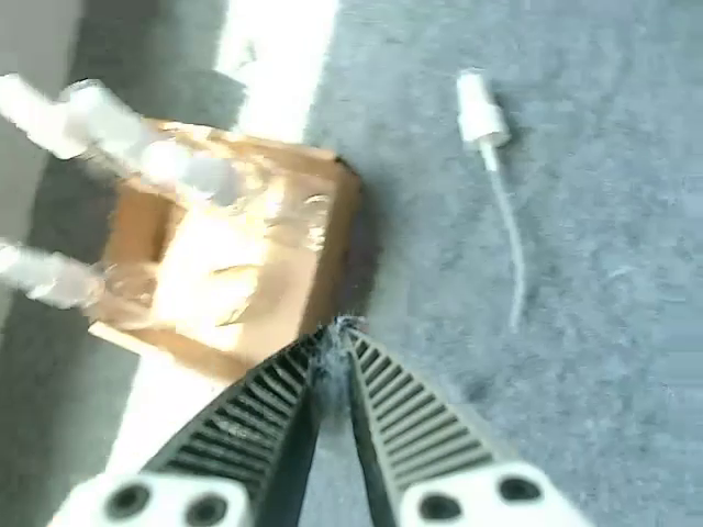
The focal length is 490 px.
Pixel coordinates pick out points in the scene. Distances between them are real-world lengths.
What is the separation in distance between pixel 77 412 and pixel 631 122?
0.423m

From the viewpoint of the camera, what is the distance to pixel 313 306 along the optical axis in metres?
0.289

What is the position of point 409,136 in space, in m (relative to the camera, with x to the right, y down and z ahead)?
(0.036, -0.078, 0.303)

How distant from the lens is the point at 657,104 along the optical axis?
0.839ft

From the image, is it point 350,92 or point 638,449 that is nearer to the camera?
point 638,449

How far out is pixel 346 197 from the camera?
291 mm

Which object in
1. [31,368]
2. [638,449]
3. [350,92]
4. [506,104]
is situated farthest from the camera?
[31,368]

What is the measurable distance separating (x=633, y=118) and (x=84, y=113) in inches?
10.40

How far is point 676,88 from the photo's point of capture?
9.96 inches

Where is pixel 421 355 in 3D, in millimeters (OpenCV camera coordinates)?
(41, 54, 290)

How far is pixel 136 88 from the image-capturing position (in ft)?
1.275

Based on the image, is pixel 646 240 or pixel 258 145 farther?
pixel 258 145

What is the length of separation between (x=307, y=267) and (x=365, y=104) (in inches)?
4.34

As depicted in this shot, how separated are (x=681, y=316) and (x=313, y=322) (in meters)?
0.192

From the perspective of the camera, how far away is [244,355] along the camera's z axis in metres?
0.333

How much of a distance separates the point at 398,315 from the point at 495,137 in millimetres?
118

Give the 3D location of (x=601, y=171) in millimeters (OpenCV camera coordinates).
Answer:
(133, -49, 263)

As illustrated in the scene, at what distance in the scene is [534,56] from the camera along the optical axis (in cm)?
27.9

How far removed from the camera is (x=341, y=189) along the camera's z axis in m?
0.282

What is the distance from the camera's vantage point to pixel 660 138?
0.254 m

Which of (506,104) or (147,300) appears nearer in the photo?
(506,104)

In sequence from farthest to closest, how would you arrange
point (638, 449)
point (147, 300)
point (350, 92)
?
1. point (147, 300)
2. point (350, 92)
3. point (638, 449)

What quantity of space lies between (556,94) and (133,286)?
0.991 feet
